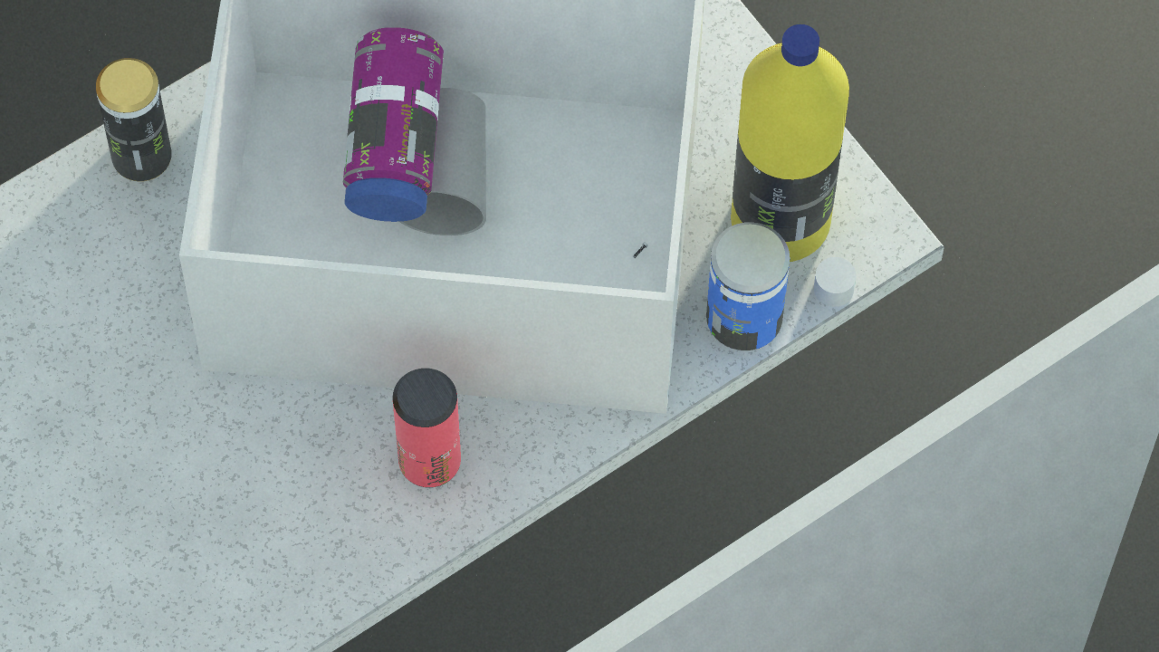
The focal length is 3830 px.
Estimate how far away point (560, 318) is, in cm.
312.1
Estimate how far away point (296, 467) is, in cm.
324.6
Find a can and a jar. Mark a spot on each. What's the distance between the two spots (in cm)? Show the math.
Can: at (134, 119), depth ~ 325.8 cm
Jar: at (392, 124), depth ~ 321.5 cm
Offset in the image plane ~ 22.2 cm
Depth offset = 325.8 - 321.5 = 4.3 cm
Total distance = sqrt(offset in the image plane**2 + depth offset**2) = sqrt(22.2**2 + 4.3**2) = 22.6 cm
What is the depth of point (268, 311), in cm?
316.4
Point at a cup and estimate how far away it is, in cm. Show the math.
Pixel: (457, 167)
Edges: (439, 235), (479, 98)
Size in the image = sqrt((479 - 439)**2 + (235 - 98)**2) = 143 px
Real size ~ 12.5 cm
Depth = focal length * real size / size in the image = 3830 * 12.5 / 143 = 334.8 cm
